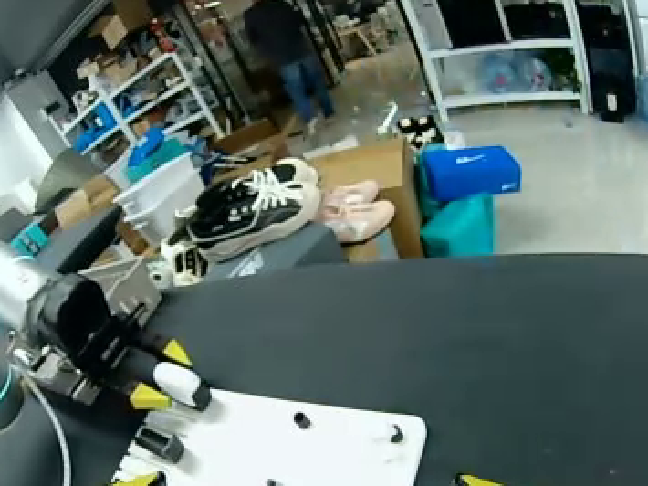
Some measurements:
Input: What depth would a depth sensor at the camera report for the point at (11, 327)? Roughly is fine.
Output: 13 inches
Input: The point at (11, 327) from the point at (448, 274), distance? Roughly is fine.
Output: 20 inches
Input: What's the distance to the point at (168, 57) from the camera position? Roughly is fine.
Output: 122 inches
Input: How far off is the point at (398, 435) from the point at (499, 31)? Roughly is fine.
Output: 115 inches
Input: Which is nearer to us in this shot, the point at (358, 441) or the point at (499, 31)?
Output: the point at (358, 441)
